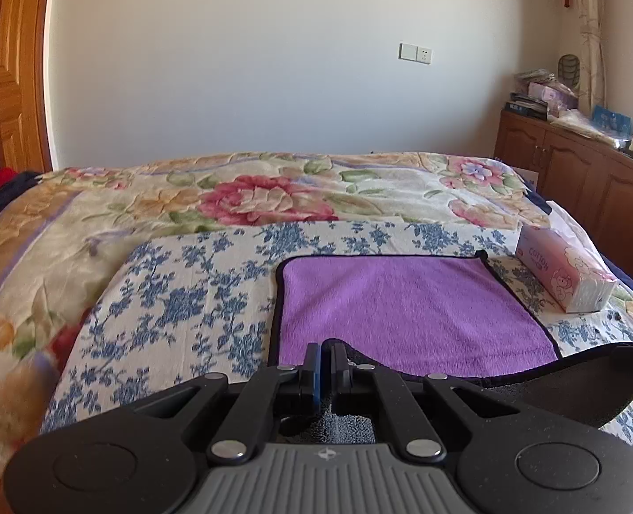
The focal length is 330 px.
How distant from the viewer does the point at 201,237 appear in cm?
45.2

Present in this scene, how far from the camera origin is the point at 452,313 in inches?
12.59

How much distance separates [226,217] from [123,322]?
0.30 metres

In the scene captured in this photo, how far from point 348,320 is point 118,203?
55.6 cm

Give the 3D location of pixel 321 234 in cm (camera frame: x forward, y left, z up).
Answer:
(47.1, -0.8, 3.2)

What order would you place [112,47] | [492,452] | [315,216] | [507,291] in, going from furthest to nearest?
[112,47]
[315,216]
[507,291]
[492,452]

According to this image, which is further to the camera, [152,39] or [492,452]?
[152,39]

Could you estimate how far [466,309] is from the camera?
0.33m

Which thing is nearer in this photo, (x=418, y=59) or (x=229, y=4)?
(x=229, y=4)

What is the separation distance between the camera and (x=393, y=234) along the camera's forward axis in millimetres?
481

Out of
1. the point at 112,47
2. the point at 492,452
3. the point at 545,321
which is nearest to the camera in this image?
the point at 492,452

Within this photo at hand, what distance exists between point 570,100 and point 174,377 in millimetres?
1927

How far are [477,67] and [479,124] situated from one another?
330 millimetres

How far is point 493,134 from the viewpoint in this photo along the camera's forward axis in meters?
1.60

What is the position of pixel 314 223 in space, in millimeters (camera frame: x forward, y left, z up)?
(488, 3, 50)

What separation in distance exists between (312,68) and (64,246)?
133.1cm

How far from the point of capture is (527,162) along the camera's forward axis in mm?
1390

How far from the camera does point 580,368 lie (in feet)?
0.56

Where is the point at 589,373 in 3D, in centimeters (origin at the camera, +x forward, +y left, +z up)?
(16.2, -19.2, -7.9)

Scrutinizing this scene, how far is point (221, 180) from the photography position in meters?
0.71

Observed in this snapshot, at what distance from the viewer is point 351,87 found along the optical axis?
1.43 meters

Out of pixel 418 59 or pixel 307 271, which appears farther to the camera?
pixel 418 59

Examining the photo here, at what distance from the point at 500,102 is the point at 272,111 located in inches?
49.35
